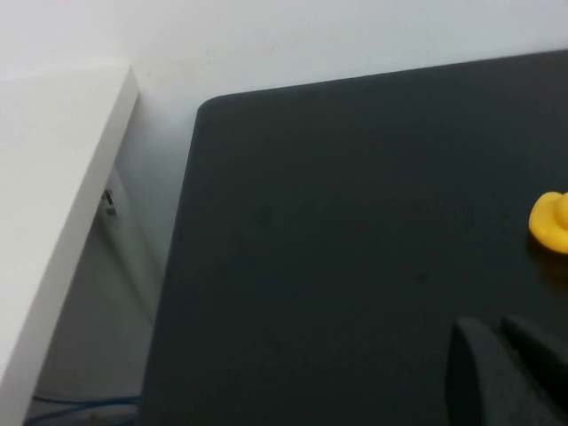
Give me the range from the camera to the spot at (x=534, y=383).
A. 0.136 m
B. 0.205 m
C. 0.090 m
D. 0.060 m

C.

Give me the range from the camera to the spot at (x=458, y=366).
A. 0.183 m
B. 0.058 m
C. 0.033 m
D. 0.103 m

D.

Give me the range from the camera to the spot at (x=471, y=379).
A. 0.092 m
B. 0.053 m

A.

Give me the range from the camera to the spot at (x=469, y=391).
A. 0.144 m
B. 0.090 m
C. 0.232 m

B.

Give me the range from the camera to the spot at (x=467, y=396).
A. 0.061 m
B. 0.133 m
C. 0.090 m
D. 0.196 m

C.

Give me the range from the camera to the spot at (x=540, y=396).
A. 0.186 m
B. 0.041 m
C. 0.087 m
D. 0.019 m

C.

